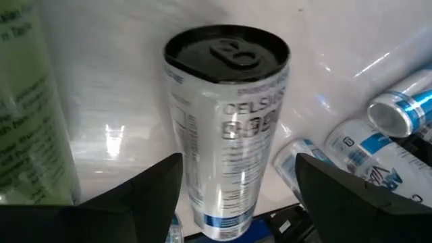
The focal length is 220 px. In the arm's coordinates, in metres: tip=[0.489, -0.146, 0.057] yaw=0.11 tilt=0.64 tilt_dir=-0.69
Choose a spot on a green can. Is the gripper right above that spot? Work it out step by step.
Green can: at (27, 101)
Where the gripper would land: (238, 162)
Gap right in the picture: about -0.061 m
Gap up in the picture: about 0.057 m
Picture right, in the arm's axes = (cos(yaw), sin(yaw)) = (cos(0.11), sin(0.11)) = (0.994, 0.110)
Picture up, in the arm's axes = (-sin(yaw), cos(yaw)) = (-0.110, 0.994)
Move = gap right * picture right + gap up * picture up = -0.061 * (0.994, 0.110) + 0.057 * (-0.110, 0.994) = (-0.067, 0.050) m
New position = tip + move = (0.489, -0.146) + (-0.067, 0.050) = (0.422, -0.096) m
Length of the move = sqrt((-0.067)^2 + 0.050^2) = 0.084 m
Lined up (within 0.02 m)? 0.084 >= 0.02, so no
